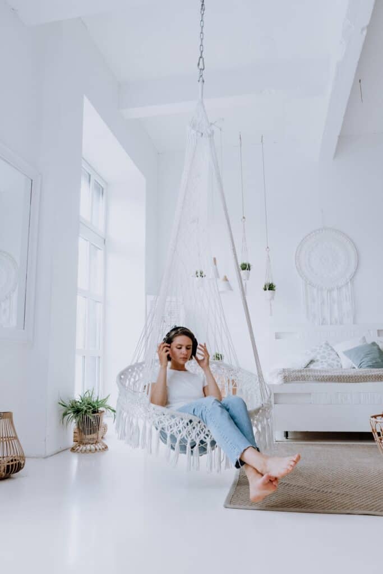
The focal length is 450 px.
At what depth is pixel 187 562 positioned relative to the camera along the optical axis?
1286 mm

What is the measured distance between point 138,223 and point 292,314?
2.00 metres

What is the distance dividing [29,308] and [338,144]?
407cm

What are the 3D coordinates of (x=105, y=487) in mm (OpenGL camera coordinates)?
(-403, -936, -2092)

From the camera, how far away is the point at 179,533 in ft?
4.97

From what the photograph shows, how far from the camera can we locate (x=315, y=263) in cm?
511

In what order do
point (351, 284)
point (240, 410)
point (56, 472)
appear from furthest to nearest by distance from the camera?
1. point (351, 284)
2. point (56, 472)
3. point (240, 410)

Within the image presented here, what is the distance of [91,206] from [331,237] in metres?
2.70

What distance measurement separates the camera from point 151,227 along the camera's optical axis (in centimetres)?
528

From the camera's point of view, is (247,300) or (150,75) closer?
(150,75)

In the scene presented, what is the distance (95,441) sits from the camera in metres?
3.09

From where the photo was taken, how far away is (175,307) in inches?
193

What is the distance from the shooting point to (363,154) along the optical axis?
5215 millimetres

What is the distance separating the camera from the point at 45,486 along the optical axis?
213 centimetres

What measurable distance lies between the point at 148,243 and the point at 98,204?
2.30ft

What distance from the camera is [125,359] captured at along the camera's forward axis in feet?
15.8

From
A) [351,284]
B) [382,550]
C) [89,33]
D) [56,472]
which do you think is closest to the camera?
[382,550]

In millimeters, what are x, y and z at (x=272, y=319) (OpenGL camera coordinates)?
(904, -367, -5020)

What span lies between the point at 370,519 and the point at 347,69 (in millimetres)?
3180

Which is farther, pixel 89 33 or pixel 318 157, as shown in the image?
pixel 318 157

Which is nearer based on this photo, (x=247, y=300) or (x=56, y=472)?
(x=56, y=472)

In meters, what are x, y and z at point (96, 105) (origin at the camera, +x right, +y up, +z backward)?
(-0.82, 1.57, -3.86)

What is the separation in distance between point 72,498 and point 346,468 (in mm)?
1404
